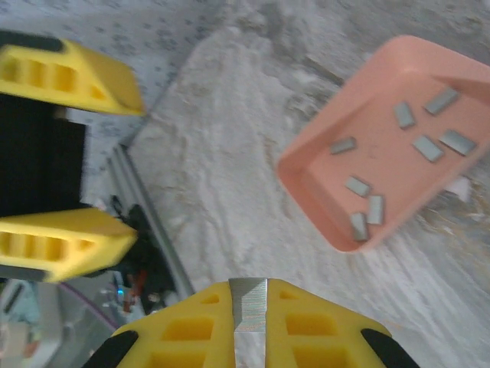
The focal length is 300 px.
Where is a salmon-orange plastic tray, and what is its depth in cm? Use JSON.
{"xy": [410, 69], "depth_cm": 30.0}
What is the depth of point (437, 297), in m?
0.236
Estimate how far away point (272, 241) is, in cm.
35.0
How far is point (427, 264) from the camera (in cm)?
24.7
